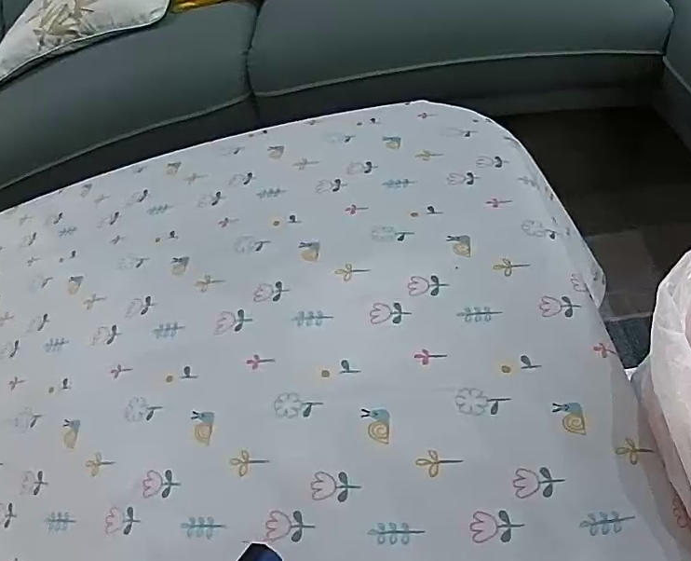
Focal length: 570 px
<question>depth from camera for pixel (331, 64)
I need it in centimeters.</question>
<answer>84 cm</answer>
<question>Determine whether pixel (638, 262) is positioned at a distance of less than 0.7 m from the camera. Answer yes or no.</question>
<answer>no</answer>
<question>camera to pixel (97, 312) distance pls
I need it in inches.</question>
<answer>15 in</answer>
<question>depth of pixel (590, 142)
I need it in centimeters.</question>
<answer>114 cm</answer>
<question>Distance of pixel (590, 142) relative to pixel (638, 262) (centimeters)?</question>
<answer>37 cm</answer>
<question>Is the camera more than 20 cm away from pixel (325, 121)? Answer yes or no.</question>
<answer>yes</answer>
